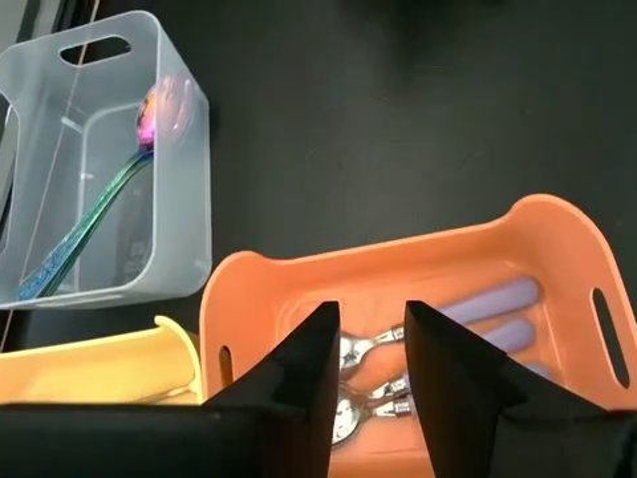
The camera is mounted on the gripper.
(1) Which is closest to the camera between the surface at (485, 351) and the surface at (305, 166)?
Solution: The surface at (485, 351)
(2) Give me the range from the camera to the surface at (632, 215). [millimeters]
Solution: 263 mm
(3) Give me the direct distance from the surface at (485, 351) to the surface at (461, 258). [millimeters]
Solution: 196 mm
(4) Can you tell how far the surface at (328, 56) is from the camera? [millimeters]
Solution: 348 mm
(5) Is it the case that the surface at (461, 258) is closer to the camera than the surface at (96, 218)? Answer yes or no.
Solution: Yes
